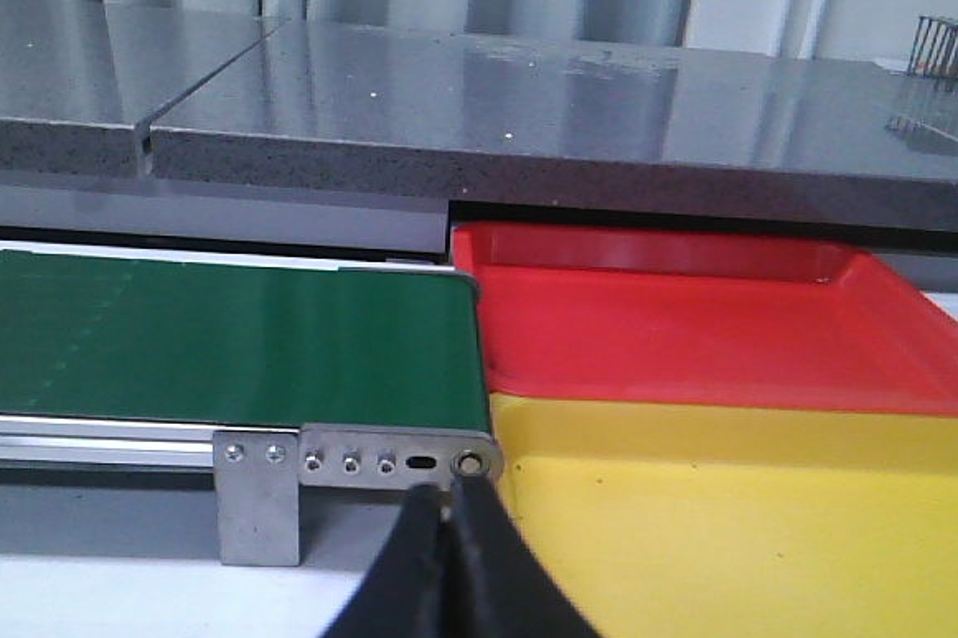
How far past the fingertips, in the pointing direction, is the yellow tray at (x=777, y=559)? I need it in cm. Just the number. 20.8
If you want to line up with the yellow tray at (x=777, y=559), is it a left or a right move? right
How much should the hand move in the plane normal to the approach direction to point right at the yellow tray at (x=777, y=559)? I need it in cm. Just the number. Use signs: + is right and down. [14.4, 15.7]
